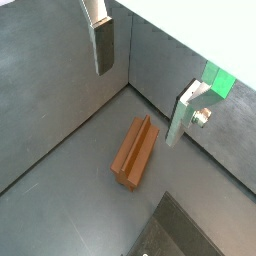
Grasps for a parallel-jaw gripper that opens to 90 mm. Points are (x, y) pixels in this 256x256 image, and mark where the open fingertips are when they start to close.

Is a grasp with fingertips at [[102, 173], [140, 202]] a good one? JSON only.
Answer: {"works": false, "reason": "slips"}

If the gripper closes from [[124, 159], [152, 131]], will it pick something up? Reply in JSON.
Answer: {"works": false, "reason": "slips"}

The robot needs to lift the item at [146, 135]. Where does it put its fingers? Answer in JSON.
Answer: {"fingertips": [[118, 141], [154, 163]]}

